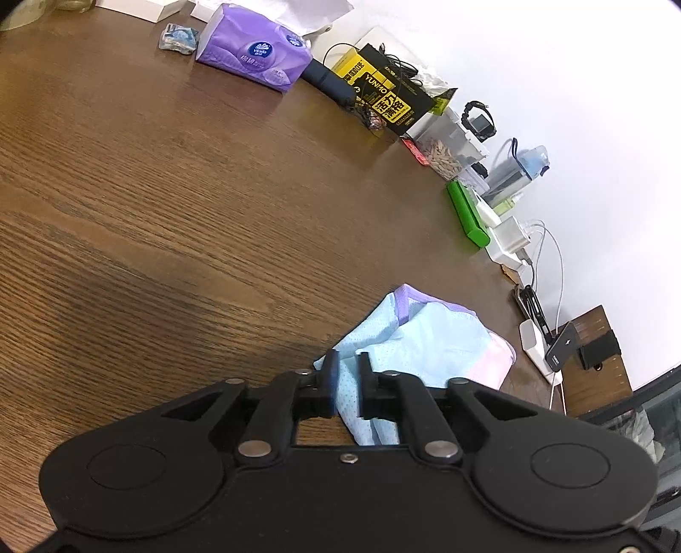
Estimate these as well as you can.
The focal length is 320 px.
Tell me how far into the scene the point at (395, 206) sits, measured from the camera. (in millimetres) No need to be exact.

402

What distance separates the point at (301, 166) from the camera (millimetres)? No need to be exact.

299

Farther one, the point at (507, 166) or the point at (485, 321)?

point at (507, 166)

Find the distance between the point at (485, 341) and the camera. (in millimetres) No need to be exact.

311

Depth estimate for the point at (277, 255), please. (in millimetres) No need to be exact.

219

